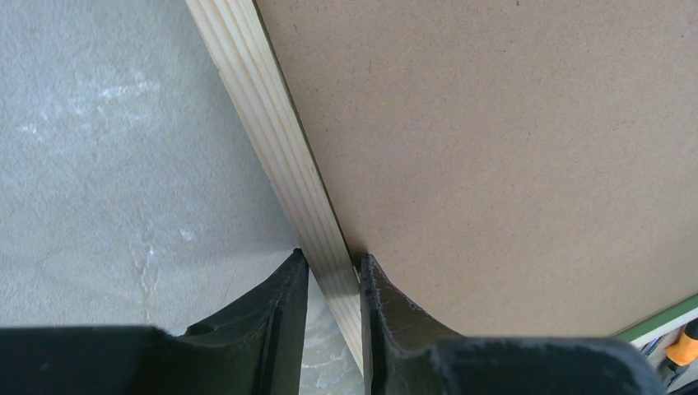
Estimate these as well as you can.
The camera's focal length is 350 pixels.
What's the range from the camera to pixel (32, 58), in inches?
4.0 in.
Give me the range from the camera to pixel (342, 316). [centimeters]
16.0 cm.
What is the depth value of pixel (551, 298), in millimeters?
220 mm.
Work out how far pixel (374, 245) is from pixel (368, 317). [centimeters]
6.9 cm.
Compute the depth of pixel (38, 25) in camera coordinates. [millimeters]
98 mm.
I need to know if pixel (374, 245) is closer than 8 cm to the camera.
No.
